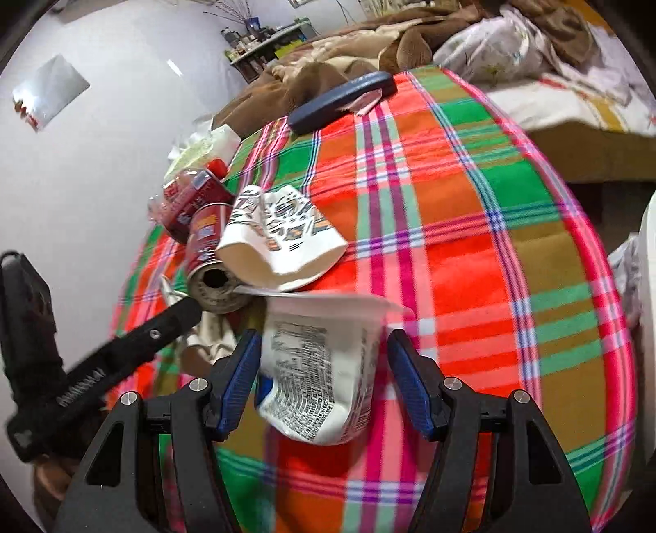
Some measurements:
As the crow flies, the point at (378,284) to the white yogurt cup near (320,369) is 5.4 cm.
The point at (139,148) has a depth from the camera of 93.8 cm.
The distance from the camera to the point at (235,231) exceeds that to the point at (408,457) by 6.0 cm.
